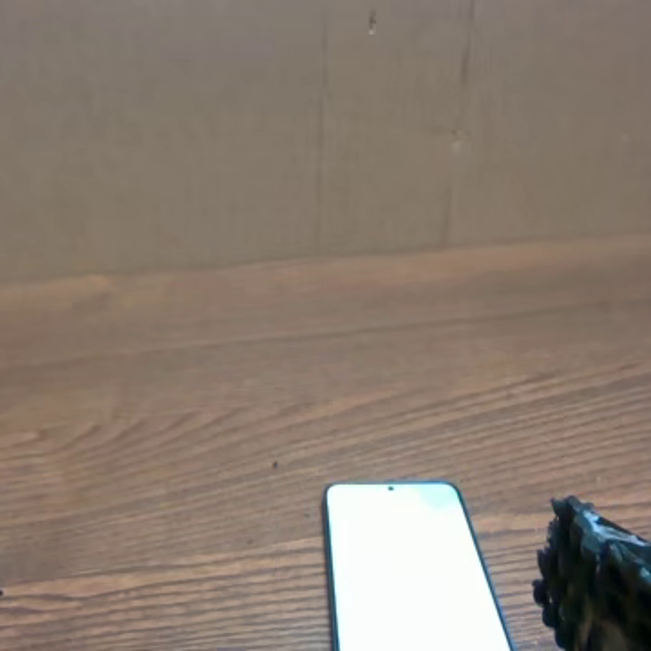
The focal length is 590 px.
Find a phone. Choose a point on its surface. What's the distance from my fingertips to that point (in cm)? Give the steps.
Where the fingertips would meet: at (270, 534), depth ~ 9.5 cm
Phone: at (413, 595), depth ~ 27.2 cm
Ahead = object depth - fingertip depth = 27.2 - 9.5 = 17.7 cm
Right of the fingertips ~ 6.5 cm
Down from the fingertips ~ 9.2 cm
Distance = sqrt(ahead**2 + right**2 + down**2) = sqrt(17.7**2 + 6.5**2 + 9.2**2) = 21.0 cm
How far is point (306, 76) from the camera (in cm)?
56.1
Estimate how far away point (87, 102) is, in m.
0.539
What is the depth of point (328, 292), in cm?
56.6
